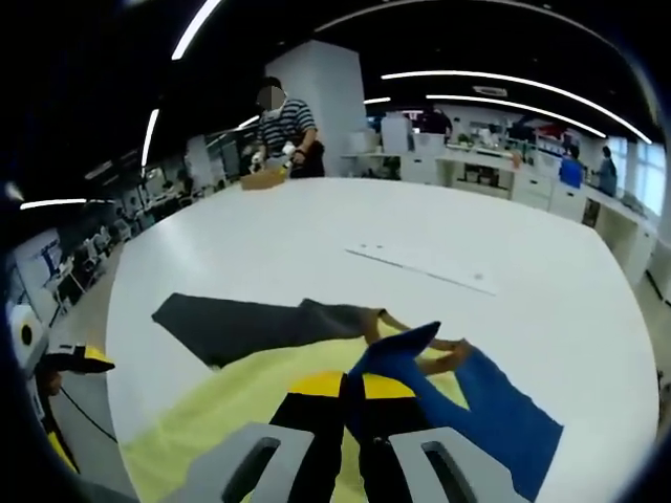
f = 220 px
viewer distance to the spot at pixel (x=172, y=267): 49.7 cm
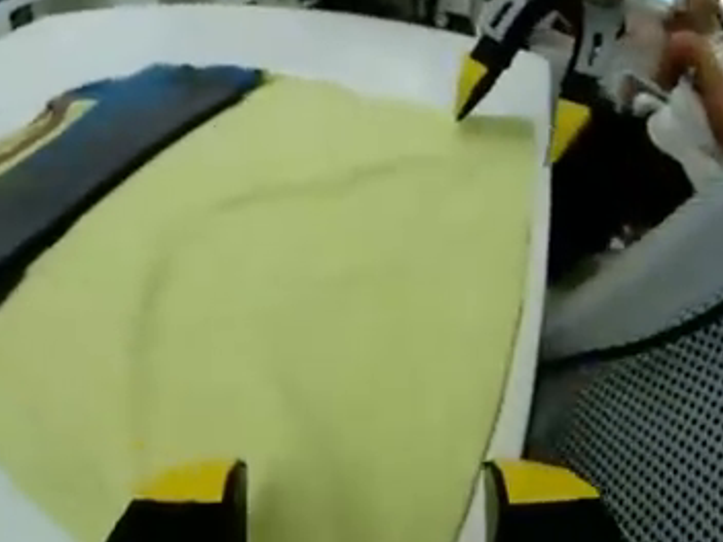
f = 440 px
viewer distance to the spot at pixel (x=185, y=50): 44.0 cm
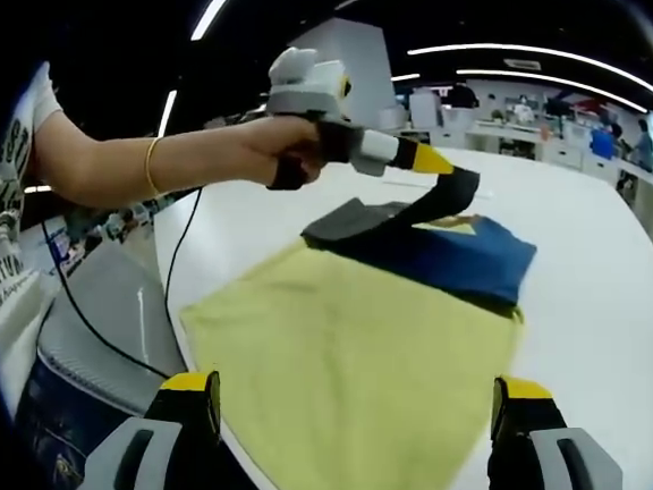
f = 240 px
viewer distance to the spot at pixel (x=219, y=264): 41.1 cm
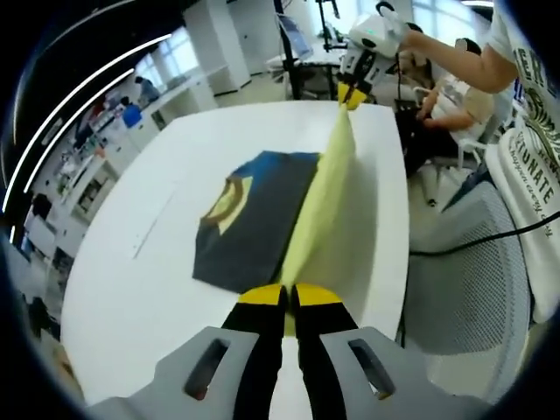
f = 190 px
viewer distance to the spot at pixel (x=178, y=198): 43.7 cm
